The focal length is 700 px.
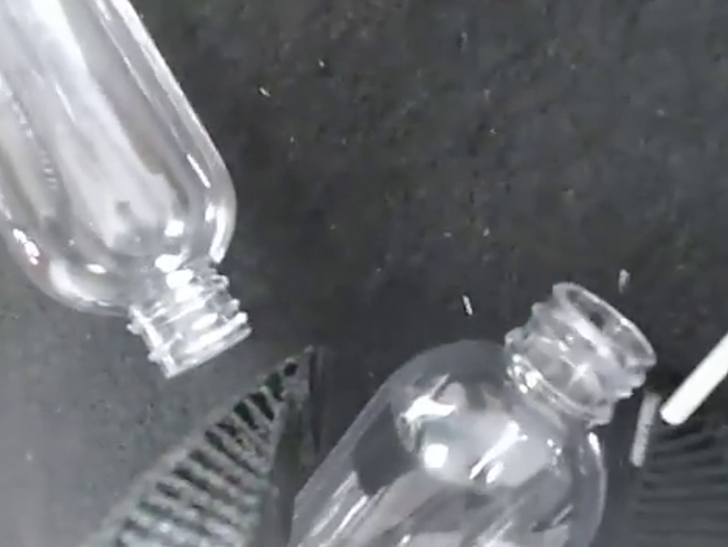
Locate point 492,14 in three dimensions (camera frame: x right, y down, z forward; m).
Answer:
(0.022, -0.045, 0.123)

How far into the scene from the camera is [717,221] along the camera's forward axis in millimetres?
113

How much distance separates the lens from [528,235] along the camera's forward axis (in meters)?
0.127

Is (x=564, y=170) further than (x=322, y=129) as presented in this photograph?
No

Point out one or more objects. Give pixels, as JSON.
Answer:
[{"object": "uncapped bottle", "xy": [450, 512]}]

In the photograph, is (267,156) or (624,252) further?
(267,156)

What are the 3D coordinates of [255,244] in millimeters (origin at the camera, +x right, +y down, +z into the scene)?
(-24, -6, 154)

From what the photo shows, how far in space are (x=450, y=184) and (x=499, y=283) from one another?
0.021 meters

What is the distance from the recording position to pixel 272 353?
0.157m

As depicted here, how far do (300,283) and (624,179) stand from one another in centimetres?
6.9

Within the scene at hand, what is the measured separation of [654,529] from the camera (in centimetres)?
8.5

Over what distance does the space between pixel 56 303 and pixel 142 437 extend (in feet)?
0.134

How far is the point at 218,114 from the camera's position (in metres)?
0.153

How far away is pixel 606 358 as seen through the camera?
0.347 feet

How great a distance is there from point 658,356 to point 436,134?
0.184 feet

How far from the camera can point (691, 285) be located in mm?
116

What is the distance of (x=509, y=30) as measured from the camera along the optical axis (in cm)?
12.2
